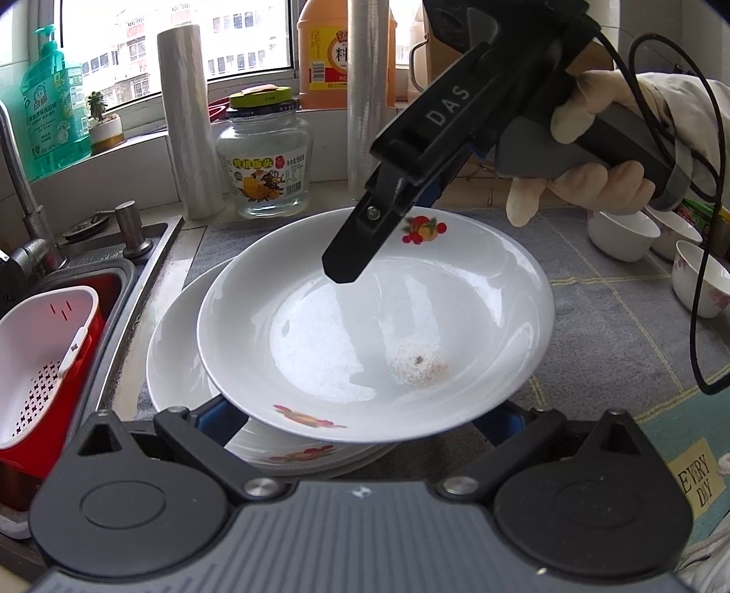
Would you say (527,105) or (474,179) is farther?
(474,179)

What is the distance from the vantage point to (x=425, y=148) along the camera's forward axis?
91mm

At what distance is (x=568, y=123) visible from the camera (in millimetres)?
116

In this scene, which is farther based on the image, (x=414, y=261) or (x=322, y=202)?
(x=322, y=202)

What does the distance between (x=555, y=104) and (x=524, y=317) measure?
0.103 meters

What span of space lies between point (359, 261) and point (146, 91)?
0.609 meters

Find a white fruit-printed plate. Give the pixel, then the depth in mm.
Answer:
(374, 332), 170 mm

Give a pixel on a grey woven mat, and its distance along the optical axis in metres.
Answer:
[615, 329], 0.231 metres

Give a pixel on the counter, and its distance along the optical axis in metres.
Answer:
(474, 194), 0.445 metres

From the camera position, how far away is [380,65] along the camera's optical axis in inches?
12.44

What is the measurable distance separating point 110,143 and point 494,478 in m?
0.611

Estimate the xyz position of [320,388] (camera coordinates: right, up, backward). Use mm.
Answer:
(-17, -36, -144)

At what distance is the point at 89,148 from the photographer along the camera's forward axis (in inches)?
14.99

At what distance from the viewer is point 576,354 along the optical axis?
21.3 cm

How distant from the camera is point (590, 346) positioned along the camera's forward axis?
217mm

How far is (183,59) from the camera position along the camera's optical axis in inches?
10.56

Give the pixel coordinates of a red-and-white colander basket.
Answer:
(41, 365)

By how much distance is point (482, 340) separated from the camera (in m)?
0.148

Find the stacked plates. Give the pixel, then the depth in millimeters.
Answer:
(178,365), 173 millimeters

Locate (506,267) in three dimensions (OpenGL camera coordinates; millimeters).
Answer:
(74, 19, -160)

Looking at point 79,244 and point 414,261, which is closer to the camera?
point 414,261

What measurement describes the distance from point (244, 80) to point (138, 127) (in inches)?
8.32

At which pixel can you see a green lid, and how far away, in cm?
(262, 96), 30.0 cm
